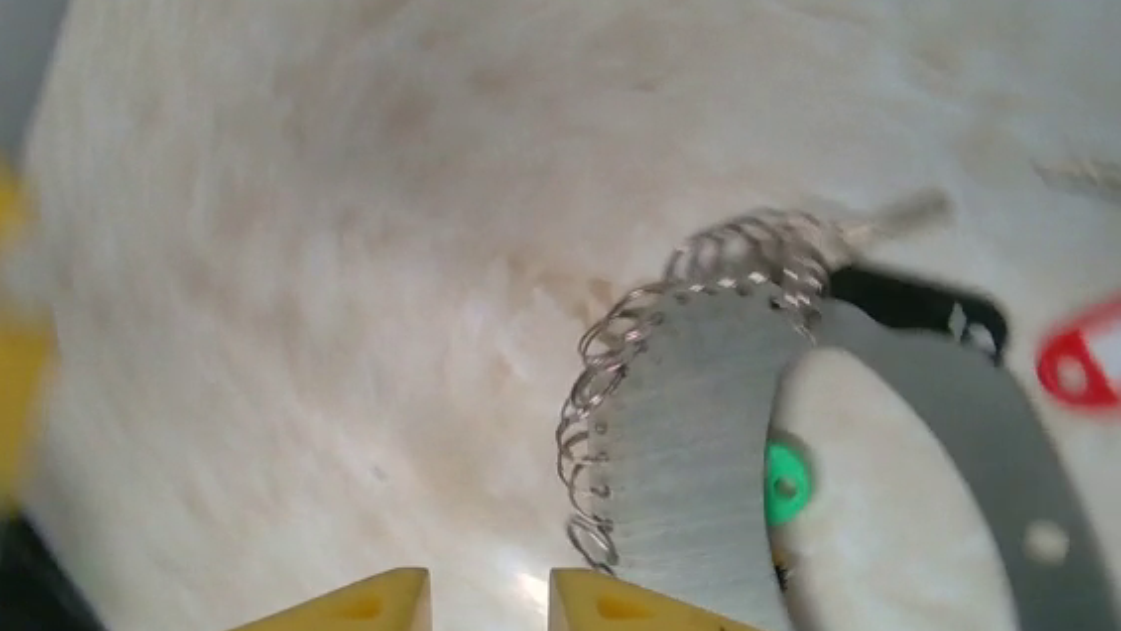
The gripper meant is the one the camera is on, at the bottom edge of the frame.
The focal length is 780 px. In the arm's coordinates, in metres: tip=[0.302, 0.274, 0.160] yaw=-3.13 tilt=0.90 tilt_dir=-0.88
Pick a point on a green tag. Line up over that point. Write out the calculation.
Green tag: at (780, 479)
Where the gripper would land: (832, 528)
Error right in the image ≈ -0.013 m
Error up in the image ≈ 0.013 m
Image right, in the arm's axes = (cos(yaw), sin(yaw)) = (cos(-3.13), sin(-3.13)) = (-1.000, -0.012)
Image up, in the arm's axes = (-sin(yaw), cos(yaw)) = (0.012, -1.000)
Move = error right × image right + error up × image up = -0.013 × (-1.000, -0.012) + 0.013 × (0.012, -1.000) = (0.013, -0.013) m
Goal = tip + move = (0.302, 0.274) + (0.013, -0.013) = (0.315, 0.261) m
Distance to move = √(0.013² + (-0.013)²) = 0.018 m
Already lined up (within 0.02 m)? 0.018 < 0.02, so yes
